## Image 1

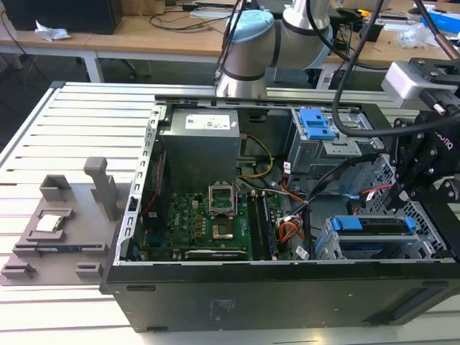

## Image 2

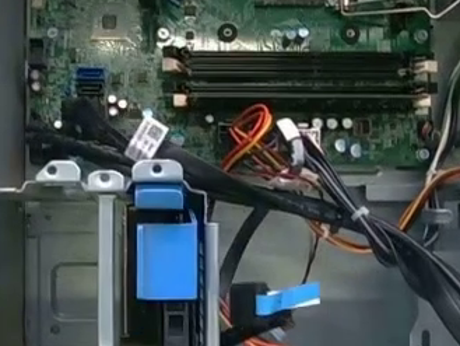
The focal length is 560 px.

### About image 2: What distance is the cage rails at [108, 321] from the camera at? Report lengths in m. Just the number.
0.187

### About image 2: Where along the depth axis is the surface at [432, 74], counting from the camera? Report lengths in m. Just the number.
0.366

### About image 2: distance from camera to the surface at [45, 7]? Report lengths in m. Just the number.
0.328

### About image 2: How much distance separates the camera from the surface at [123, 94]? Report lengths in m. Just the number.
0.330

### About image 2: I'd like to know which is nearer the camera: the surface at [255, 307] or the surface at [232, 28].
surface at [255, 307]

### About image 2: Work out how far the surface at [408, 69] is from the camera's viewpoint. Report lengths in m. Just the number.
0.344

